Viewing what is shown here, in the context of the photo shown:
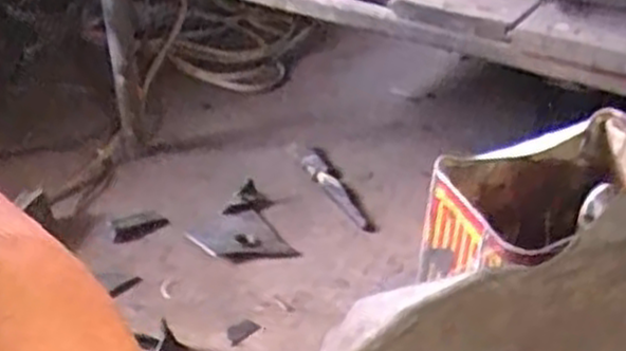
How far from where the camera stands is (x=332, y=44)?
1.231 m

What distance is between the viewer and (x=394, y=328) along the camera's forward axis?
39.3cm

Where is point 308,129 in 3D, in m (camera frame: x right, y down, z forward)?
(-0.006, -0.058, 1.063)

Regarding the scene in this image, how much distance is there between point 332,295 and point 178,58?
0.516 meters

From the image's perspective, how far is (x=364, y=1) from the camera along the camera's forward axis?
751 mm

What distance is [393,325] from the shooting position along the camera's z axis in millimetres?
395

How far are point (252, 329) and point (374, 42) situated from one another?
0.554 metres

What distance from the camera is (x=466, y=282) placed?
0.405 m

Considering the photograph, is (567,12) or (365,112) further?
(365,112)

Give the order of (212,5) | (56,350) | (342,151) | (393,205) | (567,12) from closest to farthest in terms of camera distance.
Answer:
(56,350) < (567,12) < (393,205) < (342,151) < (212,5)

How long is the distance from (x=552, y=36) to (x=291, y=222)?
13.76 inches

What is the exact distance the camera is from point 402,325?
0.393 meters

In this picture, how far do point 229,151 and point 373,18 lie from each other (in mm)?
351

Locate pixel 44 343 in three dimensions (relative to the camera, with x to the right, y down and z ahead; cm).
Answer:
(-8.2, 5.1, 25.9)

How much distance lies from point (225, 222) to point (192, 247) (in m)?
0.055

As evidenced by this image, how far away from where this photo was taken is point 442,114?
43.15 inches

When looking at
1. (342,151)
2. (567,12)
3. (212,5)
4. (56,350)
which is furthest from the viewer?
(212,5)

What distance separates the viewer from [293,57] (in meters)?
1.258

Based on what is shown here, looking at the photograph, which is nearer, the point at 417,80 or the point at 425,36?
the point at 425,36

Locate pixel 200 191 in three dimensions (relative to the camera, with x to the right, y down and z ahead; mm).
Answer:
(-124, 18, 937)

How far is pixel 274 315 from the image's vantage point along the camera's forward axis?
0.771 meters

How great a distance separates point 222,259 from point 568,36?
0.389 metres

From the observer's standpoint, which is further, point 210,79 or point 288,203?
point 210,79
